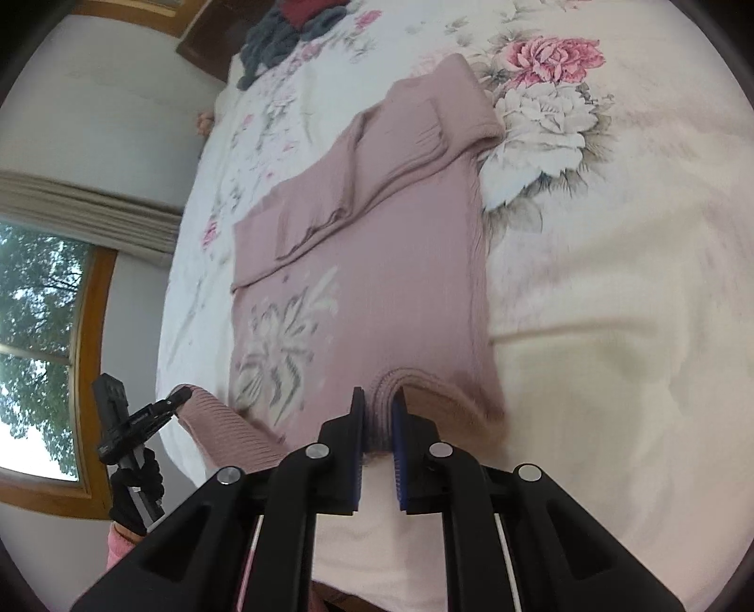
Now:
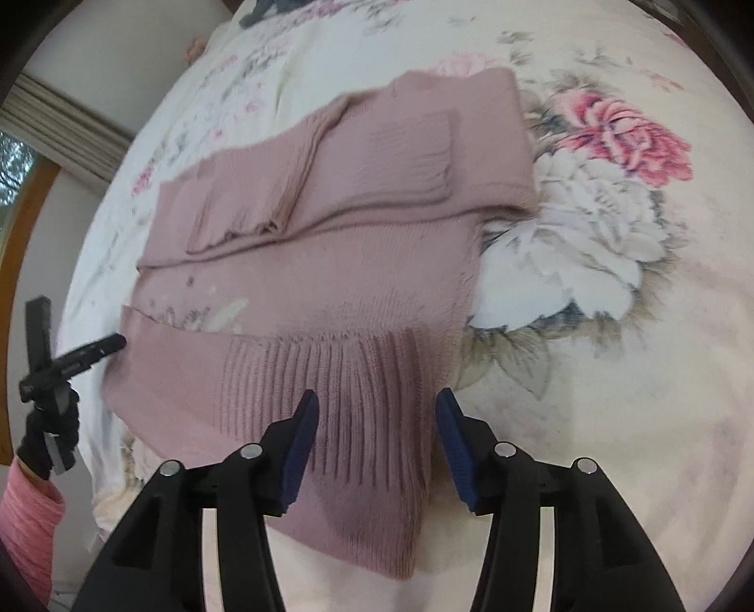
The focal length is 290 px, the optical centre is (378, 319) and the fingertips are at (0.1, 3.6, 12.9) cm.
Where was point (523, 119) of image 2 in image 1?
[480, 83]
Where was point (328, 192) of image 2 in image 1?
[372, 176]
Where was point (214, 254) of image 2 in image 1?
[300, 252]
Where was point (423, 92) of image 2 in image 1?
[410, 91]
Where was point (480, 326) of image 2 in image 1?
[491, 209]
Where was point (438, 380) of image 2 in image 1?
[476, 258]
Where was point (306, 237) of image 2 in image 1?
[366, 212]
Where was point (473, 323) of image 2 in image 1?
[486, 210]
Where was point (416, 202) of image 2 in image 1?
[430, 159]
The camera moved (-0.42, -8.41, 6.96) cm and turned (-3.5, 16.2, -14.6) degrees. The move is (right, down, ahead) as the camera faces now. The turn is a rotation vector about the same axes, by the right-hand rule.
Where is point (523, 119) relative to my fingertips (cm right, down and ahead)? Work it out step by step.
Match in image 1: (480, 83)
Lens distortion: too large to triangulate
Depth ≈ 16.0 cm
Right of the camera ≈ 11.1 cm
Down from the camera ≈ -15.3 cm
From the fingertips = (right, down, depth) − fingertips = (11.1, -15.3, 16.0) − (0.1, 3.6, 12.9) = (11.0, -18.9, 3.1) cm
Would closing now pinch that exact spot? no
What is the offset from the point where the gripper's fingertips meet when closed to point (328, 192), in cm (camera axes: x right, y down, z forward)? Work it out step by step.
Match in image 1: (372, 176)
Lens distortion: too large to triangulate
Depth ≈ 21.7 cm
Right of the camera ≈ -4.1 cm
Down from the camera ≈ -10.4 cm
From the fingertips = (right, down, depth) − fingertips = (-4.1, -10.4, 21.7) − (0.1, 3.6, 12.9) = (-4.2, -14.0, 8.8) cm
Would closing now pinch that exact spot? no
